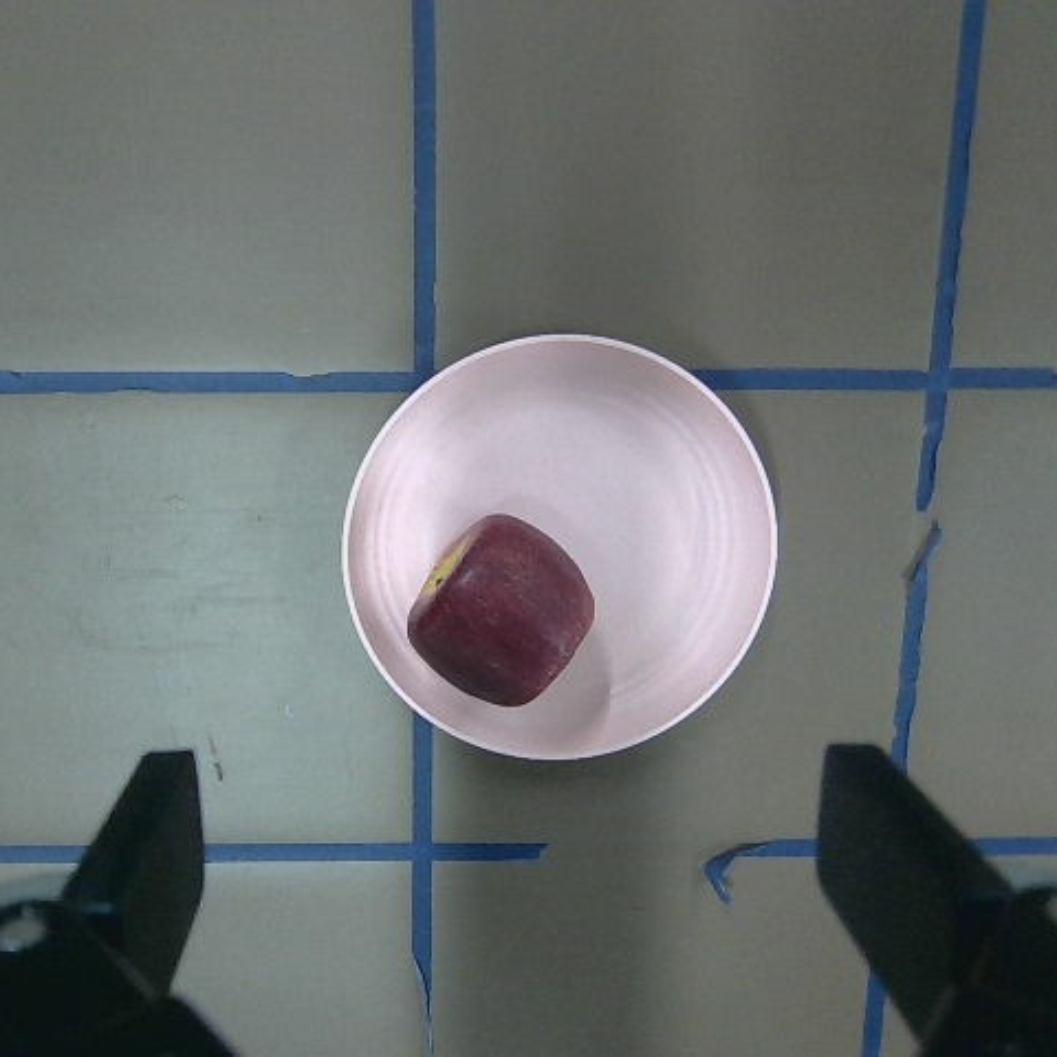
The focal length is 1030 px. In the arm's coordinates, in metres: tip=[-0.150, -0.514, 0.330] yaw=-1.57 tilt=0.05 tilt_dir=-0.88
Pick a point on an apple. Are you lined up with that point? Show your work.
Apple: pixel (500, 611)
Where the gripper would land: (449, 485)
Gap right in the picture: about 0.018 m
Gap up in the picture: about -0.041 m
Picture right, in the arm's axes = (cos(yaw), sin(yaw)) = (cos(-1.57), sin(-1.57)) = (0.001, -1.000)
Picture up, in the arm's axes = (-sin(yaw), cos(yaw)) = (1.000, 0.001)
Move = gap right * picture right + gap up * picture up = 0.018 * (0.001, -1.000) + (-0.041) * (1.000, 0.001) = (-0.041, -0.018) m
Goal = tip + move = (-0.150, -0.514) + (-0.041, -0.018) = (-0.191, -0.532) m
Length of the move = sqrt((-0.041)^2 + (-0.018)^2) = 0.045 m
Lined up (within 0.02 m)? 0.045 >= 0.02, so no
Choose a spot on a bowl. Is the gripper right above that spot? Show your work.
Bowl: pixel (580, 434)
Where the gripper would land: (449, 485)
Gap right in the picture: about 0.060 m
Gap up in the picture: about 0.022 m
Picture right, in the arm's axes = (cos(yaw), sin(yaw)) = (cos(-1.57), sin(-1.57)) = (0.001, -1.000)
Picture up, in the arm's axes = (-sin(yaw), cos(yaw)) = (1.000, 0.001)
Move = gap right * picture right + gap up * picture up = 0.060 * (0.001, -1.000) + 0.022 * (1.000, 0.001) = (0.022, -0.060) m
Goal = tip + move = (-0.150, -0.514) + (0.022, -0.060) = (-0.128, -0.574) m
Length of the move = sqrt(0.022^2 + (-0.060)^2) = 0.064 m
Lined up (within 0.02 m)? 0.064 >= 0.02, so no
